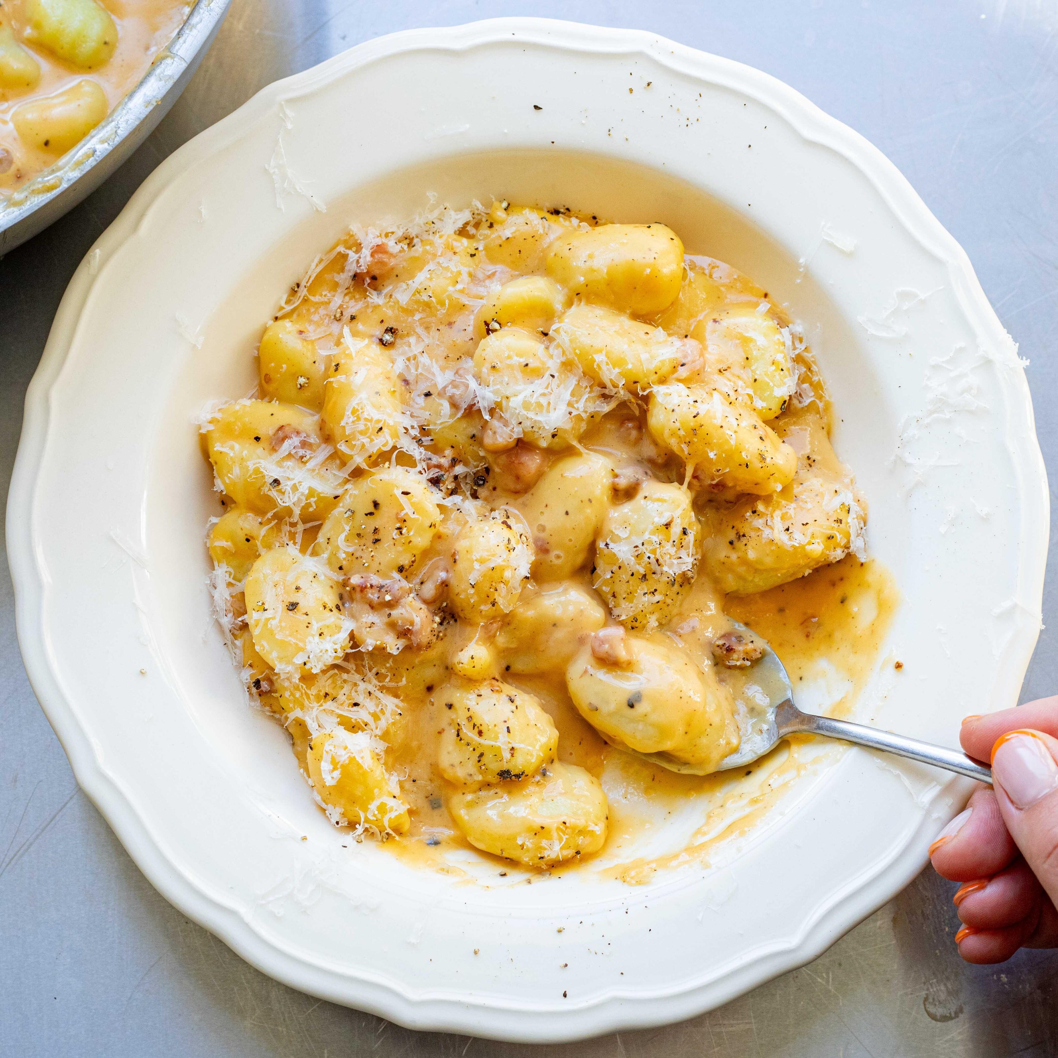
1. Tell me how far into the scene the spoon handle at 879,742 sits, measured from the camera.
33.9 cm
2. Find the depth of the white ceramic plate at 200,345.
35.8 cm
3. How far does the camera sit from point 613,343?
36.1 cm
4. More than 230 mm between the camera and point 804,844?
Yep
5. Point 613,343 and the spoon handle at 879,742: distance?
11.7 cm
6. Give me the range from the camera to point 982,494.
34.6 cm
